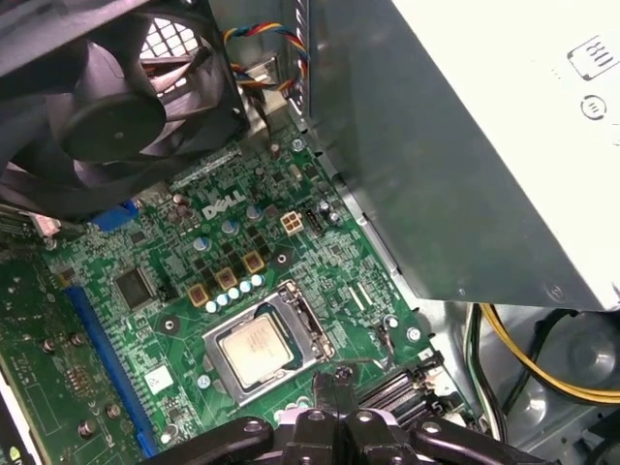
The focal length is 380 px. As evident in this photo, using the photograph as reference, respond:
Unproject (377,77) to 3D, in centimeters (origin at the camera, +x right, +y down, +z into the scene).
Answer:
(2.2, -5.3, 12.6)

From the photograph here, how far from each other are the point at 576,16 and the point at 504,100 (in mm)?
30

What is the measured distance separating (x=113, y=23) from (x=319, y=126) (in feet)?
0.477

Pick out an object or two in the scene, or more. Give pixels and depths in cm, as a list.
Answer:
- black fan [107,107]: 12.3 cm
- green motherboard [165,252]: 22.9 cm
- white label [542,116]: 9.1 cm
- cpu [254,344]: 21.6 cm

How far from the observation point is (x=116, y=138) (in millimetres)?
137

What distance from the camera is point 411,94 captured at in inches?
4.42

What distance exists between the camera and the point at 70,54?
0.115 m

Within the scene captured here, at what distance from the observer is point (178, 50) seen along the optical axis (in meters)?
0.164

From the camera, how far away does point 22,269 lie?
18.8 cm

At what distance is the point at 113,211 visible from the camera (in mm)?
218

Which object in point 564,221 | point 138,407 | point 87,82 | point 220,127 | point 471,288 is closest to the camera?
point 564,221

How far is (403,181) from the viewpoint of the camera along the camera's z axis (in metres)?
0.154

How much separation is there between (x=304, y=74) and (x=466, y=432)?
6.36 inches

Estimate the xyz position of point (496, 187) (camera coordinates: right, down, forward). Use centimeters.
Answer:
(4.8, -1.3, 9.8)

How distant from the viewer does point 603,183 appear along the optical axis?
0.292 ft

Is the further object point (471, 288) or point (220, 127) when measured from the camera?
point (220, 127)

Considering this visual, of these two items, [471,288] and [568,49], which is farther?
[471,288]

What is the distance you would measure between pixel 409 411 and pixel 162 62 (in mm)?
214
